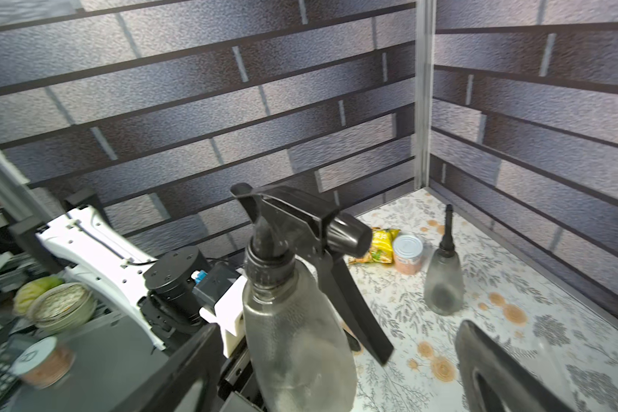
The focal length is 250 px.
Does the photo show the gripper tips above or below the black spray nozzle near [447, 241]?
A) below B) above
A
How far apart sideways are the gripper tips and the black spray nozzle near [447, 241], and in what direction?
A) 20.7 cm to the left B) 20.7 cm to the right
B
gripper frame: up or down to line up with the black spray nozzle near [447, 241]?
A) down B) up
A
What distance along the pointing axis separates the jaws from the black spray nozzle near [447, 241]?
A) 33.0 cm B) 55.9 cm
A
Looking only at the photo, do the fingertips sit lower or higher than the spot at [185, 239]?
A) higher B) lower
B
